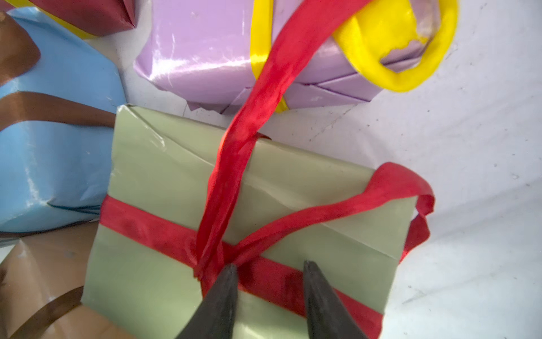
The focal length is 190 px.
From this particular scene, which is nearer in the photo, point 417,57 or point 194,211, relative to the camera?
point 417,57

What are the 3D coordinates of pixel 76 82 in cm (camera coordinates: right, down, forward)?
(-15.4, -6.3, 15.3)

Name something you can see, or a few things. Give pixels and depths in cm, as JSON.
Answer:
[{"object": "red ribbon", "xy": [235, 164], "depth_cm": 9.7}, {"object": "olive green gift box", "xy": [164, 175], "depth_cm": 10.9}, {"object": "lilac box", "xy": [205, 52], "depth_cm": 9.3}]

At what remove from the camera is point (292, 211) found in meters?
0.095

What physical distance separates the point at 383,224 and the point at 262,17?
0.339ft

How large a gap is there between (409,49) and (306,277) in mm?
101

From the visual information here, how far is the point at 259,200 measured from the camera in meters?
0.098

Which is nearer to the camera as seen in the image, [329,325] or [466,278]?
[329,325]

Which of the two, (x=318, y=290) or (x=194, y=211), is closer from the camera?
(x=318, y=290)

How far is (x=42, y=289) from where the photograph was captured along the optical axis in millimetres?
135

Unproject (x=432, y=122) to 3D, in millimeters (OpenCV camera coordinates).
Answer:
(120, -29, 138)

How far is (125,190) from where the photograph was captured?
11.7 centimetres

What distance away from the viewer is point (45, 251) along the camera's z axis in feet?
0.480

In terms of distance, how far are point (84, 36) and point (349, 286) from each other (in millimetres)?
325

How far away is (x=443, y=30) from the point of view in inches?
2.75

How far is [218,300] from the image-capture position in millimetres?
70

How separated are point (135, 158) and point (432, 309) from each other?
0.729 feet

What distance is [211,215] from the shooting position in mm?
97
